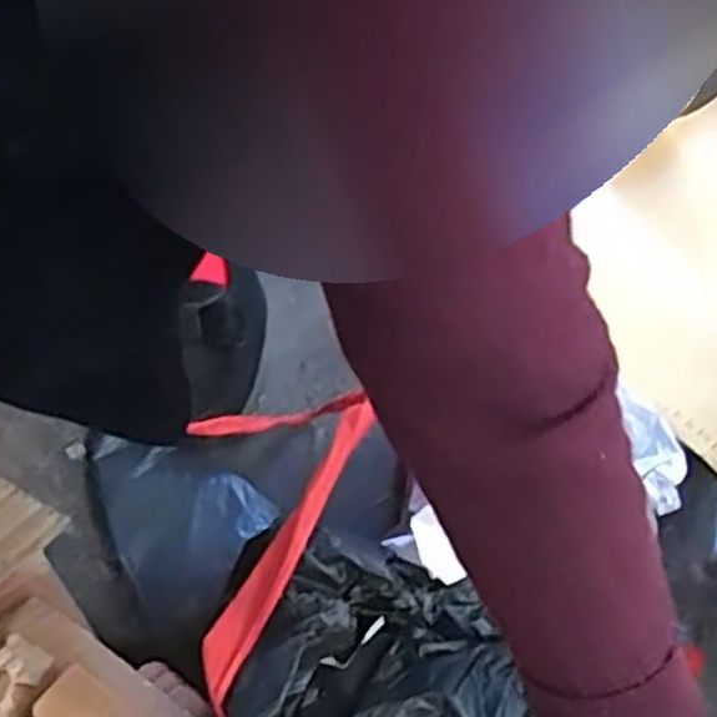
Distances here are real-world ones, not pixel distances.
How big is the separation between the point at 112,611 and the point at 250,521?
0.109 metres

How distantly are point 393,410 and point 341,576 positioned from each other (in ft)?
0.698

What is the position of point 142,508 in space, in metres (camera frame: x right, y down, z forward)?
(-0.143, 0.101, 0.620)

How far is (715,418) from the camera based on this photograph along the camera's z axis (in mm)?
556

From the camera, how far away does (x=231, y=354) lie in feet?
2.131

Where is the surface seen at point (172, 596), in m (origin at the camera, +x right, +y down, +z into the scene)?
(-0.118, 0.153, 0.585)

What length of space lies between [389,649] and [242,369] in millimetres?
222

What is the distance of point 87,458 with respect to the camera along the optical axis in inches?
26.03

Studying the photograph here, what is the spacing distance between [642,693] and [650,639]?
0.077ft

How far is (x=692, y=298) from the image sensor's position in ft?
2.029

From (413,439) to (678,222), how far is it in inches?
16.40

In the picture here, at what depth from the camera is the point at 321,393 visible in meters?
0.685

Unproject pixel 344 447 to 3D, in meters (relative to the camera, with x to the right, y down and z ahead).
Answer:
(-0.007, 0.047, 0.479)

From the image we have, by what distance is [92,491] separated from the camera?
651 millimetres

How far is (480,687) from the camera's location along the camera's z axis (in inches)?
21.09

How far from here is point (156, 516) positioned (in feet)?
2.015

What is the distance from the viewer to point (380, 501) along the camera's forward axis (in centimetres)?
63.7
